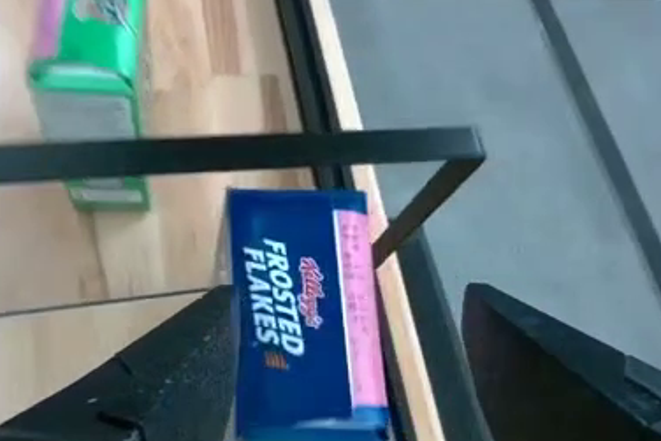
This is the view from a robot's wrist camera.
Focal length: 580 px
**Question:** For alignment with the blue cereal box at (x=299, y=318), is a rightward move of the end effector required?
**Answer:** No

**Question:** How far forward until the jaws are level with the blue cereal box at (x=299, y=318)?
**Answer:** 3.5cm

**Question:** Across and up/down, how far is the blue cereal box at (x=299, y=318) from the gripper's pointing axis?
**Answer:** Left: 1.3cm, down: 2.1cm

